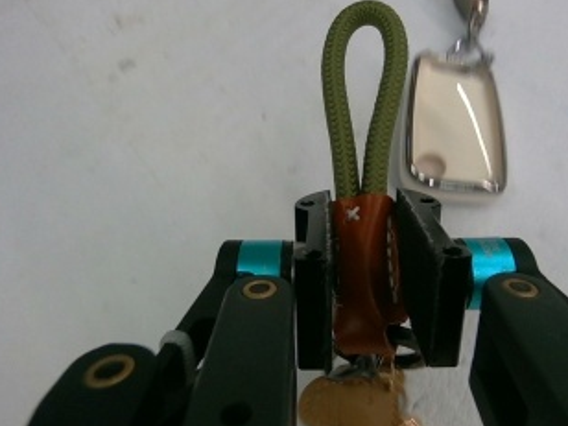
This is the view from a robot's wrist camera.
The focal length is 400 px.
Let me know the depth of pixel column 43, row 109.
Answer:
about 8.4 inches
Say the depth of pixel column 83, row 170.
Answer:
about 7.7 inches
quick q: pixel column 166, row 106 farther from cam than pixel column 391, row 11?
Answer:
yes
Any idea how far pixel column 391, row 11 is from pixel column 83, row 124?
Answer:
about 6.4 inches
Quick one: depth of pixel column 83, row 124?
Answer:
about 8.1 inches
